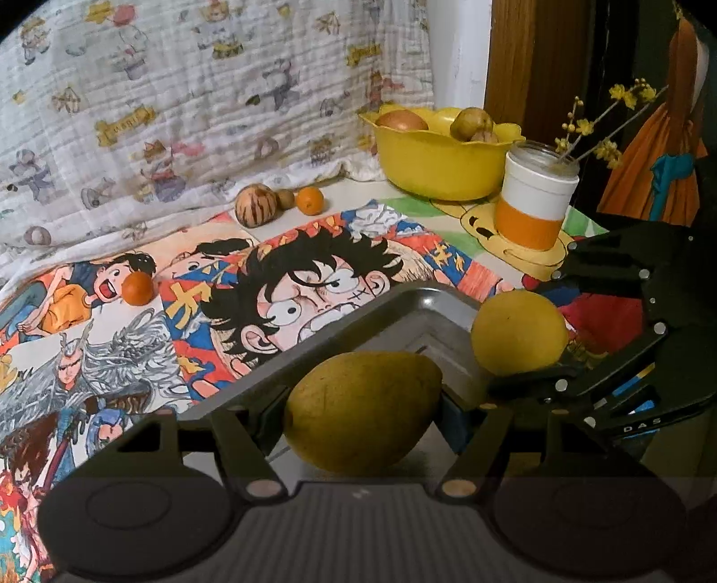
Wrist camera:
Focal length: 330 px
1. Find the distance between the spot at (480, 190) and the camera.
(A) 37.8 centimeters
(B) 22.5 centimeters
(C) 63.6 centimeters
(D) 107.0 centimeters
A
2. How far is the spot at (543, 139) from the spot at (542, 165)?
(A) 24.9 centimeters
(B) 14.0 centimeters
A
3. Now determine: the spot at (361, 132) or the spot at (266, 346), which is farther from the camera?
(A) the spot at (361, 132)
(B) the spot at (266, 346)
A
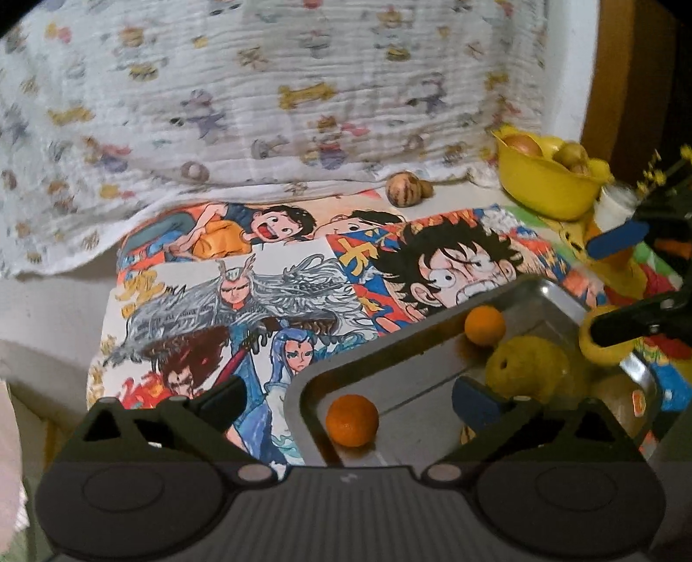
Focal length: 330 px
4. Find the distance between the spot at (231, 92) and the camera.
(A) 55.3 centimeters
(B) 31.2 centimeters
B
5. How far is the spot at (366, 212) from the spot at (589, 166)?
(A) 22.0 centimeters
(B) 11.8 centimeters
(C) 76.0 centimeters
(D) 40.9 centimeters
D
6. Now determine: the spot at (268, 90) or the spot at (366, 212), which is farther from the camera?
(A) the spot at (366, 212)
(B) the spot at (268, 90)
A
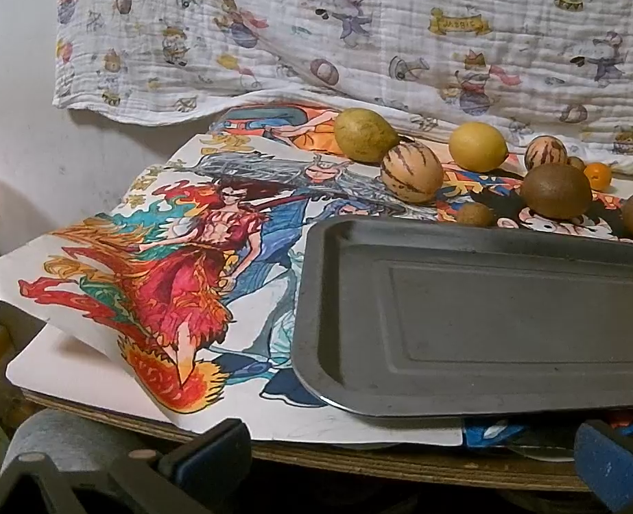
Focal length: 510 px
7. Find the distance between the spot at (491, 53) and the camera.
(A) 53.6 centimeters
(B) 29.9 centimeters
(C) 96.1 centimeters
A
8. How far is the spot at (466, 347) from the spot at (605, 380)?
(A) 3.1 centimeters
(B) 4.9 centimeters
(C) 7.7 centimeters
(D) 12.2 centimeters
C
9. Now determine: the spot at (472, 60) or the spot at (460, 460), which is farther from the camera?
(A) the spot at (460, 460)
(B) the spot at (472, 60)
B
